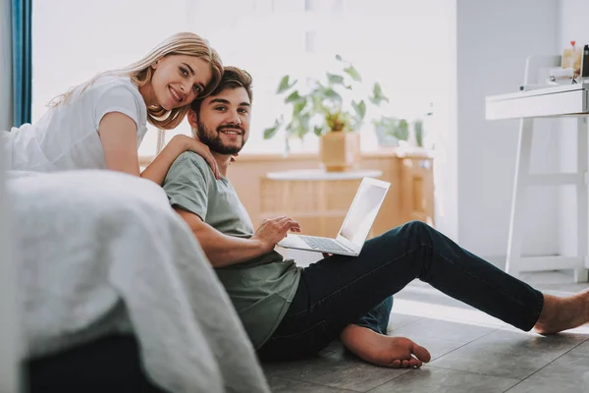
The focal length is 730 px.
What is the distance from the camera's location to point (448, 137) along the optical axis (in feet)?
12.7

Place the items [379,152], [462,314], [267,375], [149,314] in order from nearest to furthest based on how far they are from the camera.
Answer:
[149,314] → [267,375] → [462,314] → [379,152]

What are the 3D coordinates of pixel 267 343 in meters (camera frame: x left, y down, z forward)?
(0.07, 0.38, 1.89)

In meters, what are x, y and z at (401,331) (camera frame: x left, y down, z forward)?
(-0.34, 0.43, 2.35)

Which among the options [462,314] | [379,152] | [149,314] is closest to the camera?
[149,314]

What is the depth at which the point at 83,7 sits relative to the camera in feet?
12.9

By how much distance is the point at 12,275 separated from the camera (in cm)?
73

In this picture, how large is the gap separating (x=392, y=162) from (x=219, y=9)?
1.38m

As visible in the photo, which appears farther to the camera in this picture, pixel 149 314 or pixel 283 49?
pixel 283 49

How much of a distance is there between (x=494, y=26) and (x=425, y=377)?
2.45 meters

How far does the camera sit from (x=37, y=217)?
1021 millimetres

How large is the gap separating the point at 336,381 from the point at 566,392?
0.54 m

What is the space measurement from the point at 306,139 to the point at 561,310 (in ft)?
8.46

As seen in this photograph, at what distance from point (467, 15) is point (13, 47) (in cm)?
223

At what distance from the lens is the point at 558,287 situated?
3.10m

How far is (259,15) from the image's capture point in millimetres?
4258

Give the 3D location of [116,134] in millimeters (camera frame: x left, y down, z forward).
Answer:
(428, -150, 1757)

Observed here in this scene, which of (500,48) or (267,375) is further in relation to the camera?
(500,48)

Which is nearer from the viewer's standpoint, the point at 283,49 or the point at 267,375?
the point at 267,375

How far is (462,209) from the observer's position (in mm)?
3795

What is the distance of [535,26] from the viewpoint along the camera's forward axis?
379cm

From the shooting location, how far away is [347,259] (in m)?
1.91

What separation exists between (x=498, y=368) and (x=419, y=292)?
1168 millimetres
